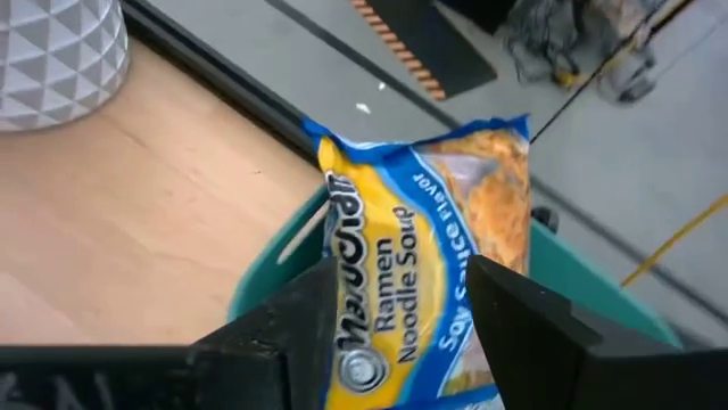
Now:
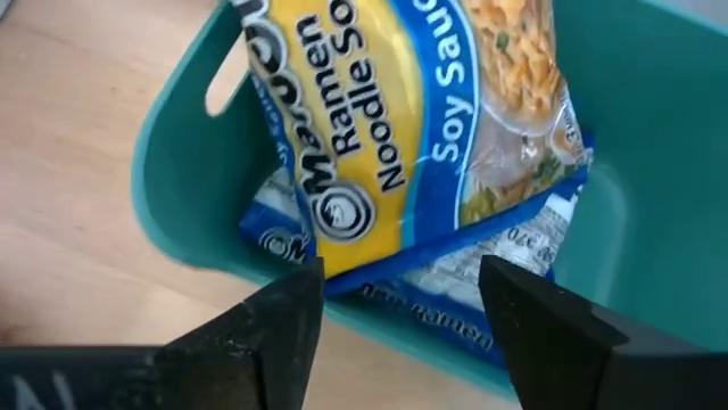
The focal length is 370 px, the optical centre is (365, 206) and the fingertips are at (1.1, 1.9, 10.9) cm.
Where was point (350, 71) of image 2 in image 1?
[402, 277]
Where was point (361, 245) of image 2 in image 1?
[366, 398]
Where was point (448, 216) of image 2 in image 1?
[436, 387]
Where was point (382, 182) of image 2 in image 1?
[400, 356]
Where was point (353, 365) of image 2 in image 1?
out of view
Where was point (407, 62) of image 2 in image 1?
[440, 281]
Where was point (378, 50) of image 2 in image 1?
[424, 269]
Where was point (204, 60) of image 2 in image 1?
[292, 232]
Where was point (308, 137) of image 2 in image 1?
[356, 309]
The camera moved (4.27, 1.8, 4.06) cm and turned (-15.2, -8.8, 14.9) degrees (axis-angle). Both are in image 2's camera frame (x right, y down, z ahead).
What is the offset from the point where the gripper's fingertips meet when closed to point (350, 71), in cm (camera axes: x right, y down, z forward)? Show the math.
Match in image 1: (402, 277)
Lens distortion: small
With the camera's turn undone = (402, 277) rotated by (15.2, 8.8, -14.9) degrees = (464, 160)
Shift in x = 464 - 350 = 114 px
Pixels from centre = 464 - 365 = 99 px
Depth = (focal length * move right - pixels from centre * move ahead) / shift = (370 * 4.27 - 99 * 4.06) / 114 = (1579.9 - 401.94) / 114 = 1177.96 / 114 = 10.3 cm
Right of the camera = (x - centre x) * depth / focal length = (350 - 365) * 10.3 / 370 = -0.4 cm
Down from the camera = (y - centre y) * depth / focal length = (71 - 206) * 10.3 / 370 = -3.8 cm
From the fingertips = (right, down, depth) - fingertips = (-0.4, -3.8, 10.3) - (1.1, 1.9, 10.9) = (-1.5, -5.7, -0.6) cm
Between the fingers? no
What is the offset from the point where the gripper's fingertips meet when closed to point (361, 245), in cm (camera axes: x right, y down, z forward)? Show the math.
Match in image 1: (366, 398)
Lens distortion: small
With the camera's turn undone = (366, 398) rotated by (15.2, 8.8, -14.9) degrees = (454, 276)
Shift in x = 454 - 361 = 93 px
Pixels from centre = 454 - 365 = 89 px
Depth = (focal length * move right - pixels from centre * move ahead) / shift = (370 * 4.27 - 89 * 4.06) / 93 = (1579.9 - 361.34) / 93 = 1218.56 / 93 = 13.1 cm
Right of the camera = (x - centre x) * depth / focal length = (361 - 365) * 13.1 / 370 = -0.1 cm
Down from the camera = (y - centre y) * depth / focal length = (245 - 206) * 13.1 / 370 = 1.4 cm
From the fingertips = (right, down, depth) - fingertips = (-0.1, 1.4, 13.1) - (1.1, 1.9, 10.9) = (-1.2, -0.5, 2.2) cm
Between the fingers? no
